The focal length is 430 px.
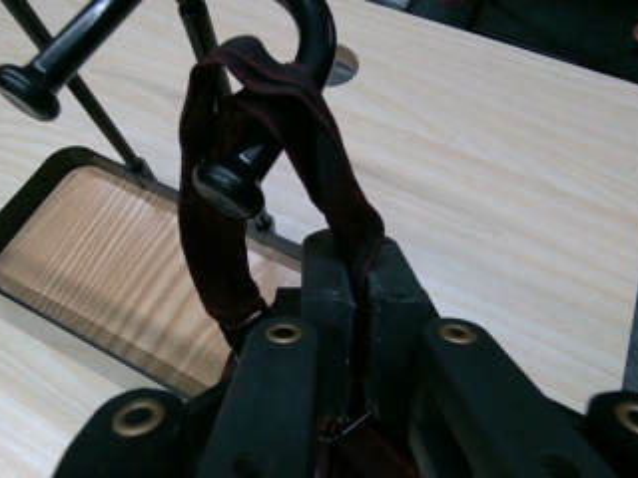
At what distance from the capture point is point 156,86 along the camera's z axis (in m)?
0.329

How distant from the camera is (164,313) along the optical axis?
24.6 centimetres

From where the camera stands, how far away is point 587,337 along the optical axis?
0.816 feet

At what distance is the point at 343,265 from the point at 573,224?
246mm

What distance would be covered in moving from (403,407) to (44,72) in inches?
3.73

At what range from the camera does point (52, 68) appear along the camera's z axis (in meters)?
0.084

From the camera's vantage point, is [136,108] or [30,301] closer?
[30,301]

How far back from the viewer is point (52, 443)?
22.4cm

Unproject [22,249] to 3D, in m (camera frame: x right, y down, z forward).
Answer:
(-0.183, 0.007, 0.262)

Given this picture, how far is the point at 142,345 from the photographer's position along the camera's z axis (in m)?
0.238

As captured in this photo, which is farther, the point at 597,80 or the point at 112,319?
the point at 597,80

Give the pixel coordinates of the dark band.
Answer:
(286, 128)

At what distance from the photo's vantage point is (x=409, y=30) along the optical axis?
1.163 ft

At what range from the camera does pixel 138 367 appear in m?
0.218

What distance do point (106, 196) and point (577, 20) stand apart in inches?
54.69

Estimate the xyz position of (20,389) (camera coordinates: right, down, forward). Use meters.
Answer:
(-0.166, 0.084, 0.235)

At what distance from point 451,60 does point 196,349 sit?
28.3 cm

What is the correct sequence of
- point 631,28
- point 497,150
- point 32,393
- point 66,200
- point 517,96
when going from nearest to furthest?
point 32,393 < point 66,200 < point 497,150 < point 517,96 < point 631,28
